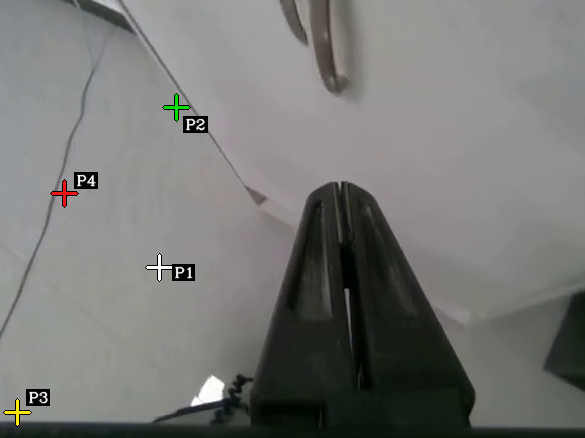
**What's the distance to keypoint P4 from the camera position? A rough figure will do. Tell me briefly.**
Keypoint P4 sits 43 in from the camera.

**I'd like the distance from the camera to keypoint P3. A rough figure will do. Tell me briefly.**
Keypoint P3 is at a depth of 37 in.

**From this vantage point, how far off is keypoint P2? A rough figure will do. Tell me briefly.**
The distance from the camera to keypoint P2 is 43 in.

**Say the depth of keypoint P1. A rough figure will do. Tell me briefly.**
In this image, the depth of keypoint P1 is roughly 37 in.

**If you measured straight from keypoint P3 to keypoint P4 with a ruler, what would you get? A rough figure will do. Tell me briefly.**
Keypoint P3 and keypoint P4 are 21 in apart.

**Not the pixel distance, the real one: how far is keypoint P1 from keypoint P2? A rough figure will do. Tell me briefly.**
distance from keypoint P1 to keypoint P2 is roughly 17 in

